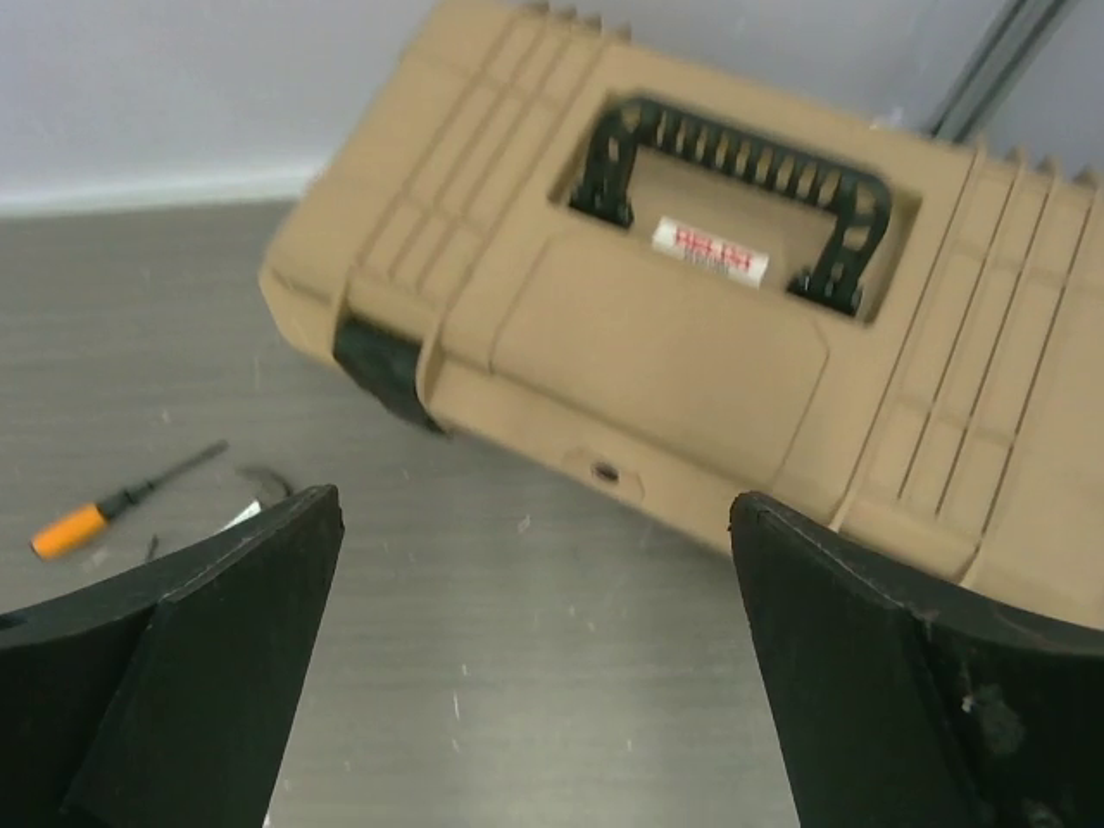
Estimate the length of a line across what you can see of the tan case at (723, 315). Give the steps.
Actual size ≈ 22.9 cm
Edge pixels: (660, 519), (792, 97)
Size in pixels = √((792 - 660)² + (519 - 97)²) = 442 px
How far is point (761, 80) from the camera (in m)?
0.549
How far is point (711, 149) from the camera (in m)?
0.301
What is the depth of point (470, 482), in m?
0.523
